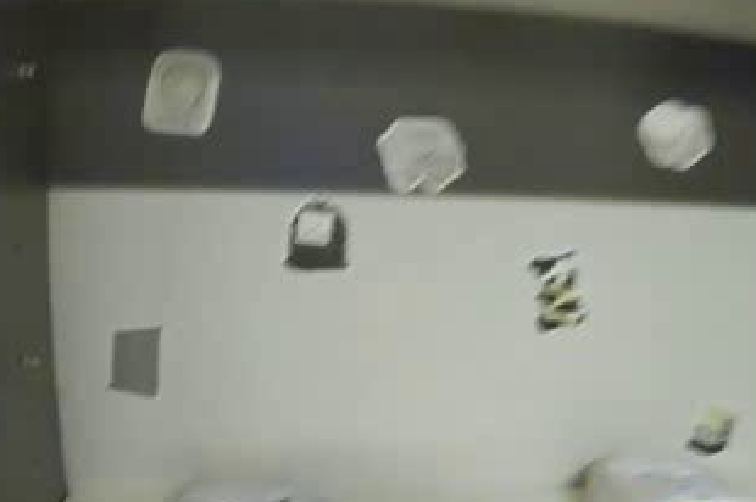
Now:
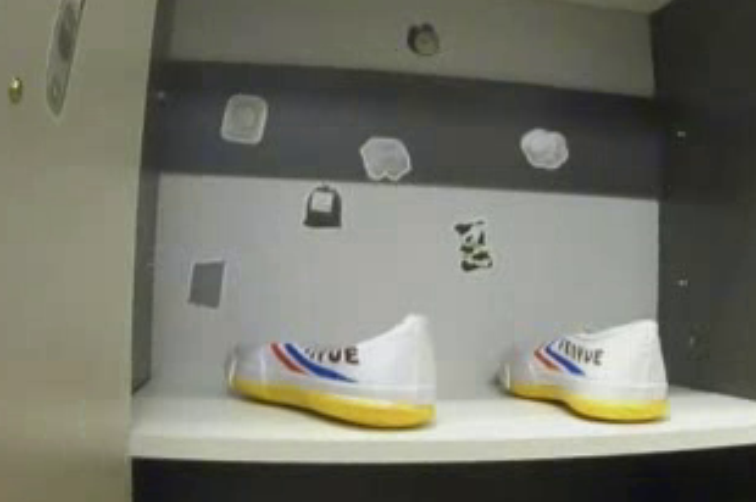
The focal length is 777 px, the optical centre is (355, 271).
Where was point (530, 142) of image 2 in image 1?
[653, 125]
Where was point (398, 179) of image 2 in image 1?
[441, 188]
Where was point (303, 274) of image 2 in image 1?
[287, 341]
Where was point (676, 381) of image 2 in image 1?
out of view
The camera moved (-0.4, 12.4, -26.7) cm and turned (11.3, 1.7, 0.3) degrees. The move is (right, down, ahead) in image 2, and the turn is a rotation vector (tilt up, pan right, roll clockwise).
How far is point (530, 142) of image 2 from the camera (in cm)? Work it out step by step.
In image 1: (653, 125)
Lens distortion: too large to triangulate
Depth ~ 69.3 cm
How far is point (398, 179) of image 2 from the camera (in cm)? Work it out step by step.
In image 1: (441, 188)
Lens distortion: too large to triangulate
Depth ~ 67.7 cm
